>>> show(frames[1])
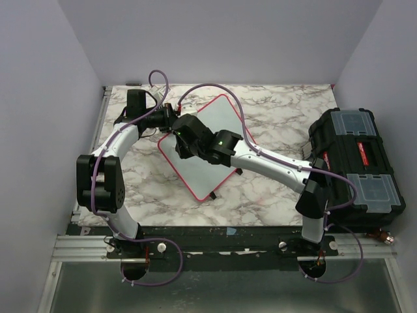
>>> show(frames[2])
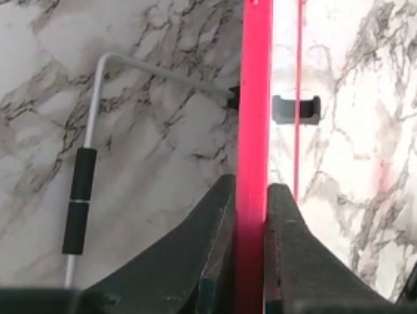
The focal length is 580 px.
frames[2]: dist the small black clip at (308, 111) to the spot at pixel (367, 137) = 11.8 centimeters
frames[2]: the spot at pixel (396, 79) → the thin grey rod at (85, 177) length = 33.6 centimeters
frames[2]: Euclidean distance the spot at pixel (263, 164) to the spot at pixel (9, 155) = 19.8 centimeters
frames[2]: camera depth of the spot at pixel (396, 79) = 52.9 centimeters
